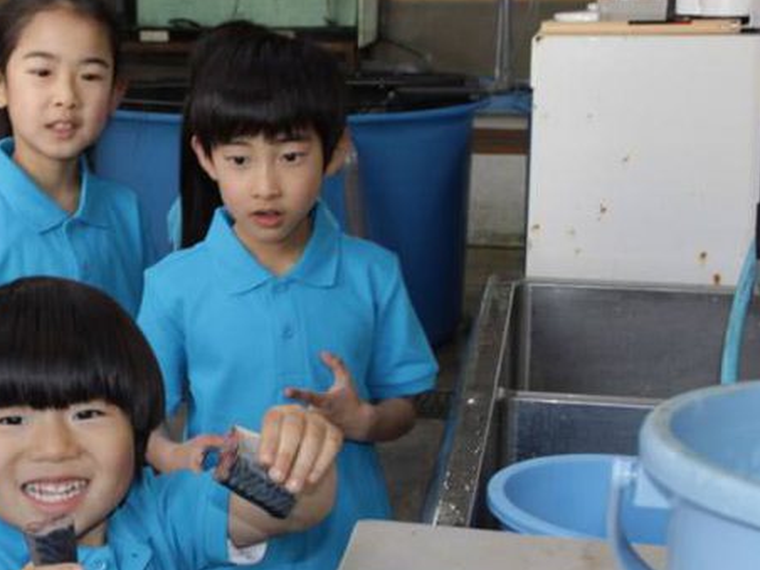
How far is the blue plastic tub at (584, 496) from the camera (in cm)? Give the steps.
Opposite edges: (485, 492), (667, 508)
Actual span ≈ 21.1 cm
Span in pixels = √((667 - 485)² + (508 - 492)²) = 183 px
Focal length ≈ 1480 px
Distance = focal length × actual span / span in pixels = 1480 × 21.1 / 183 = 170.6 cm
